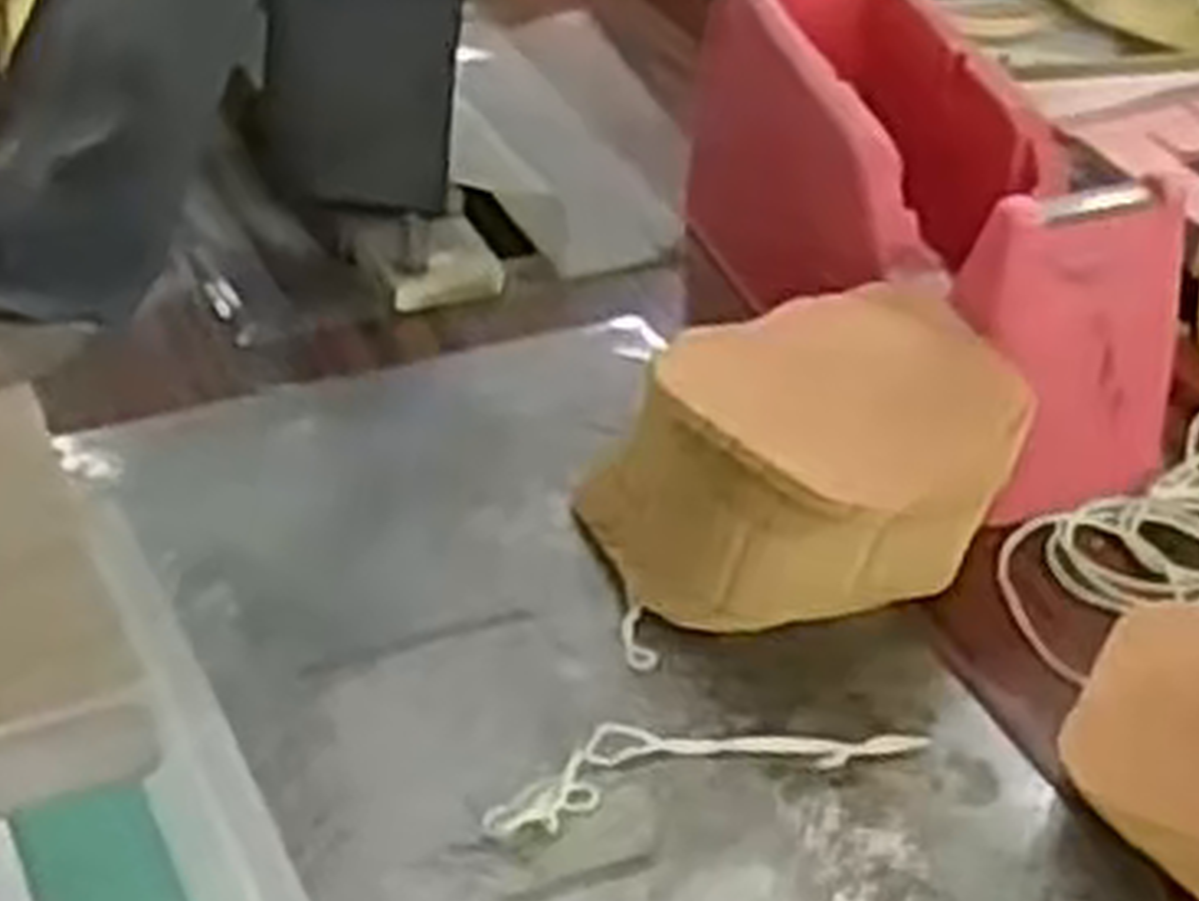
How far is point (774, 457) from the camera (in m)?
0.474
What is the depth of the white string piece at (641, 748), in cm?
46.3
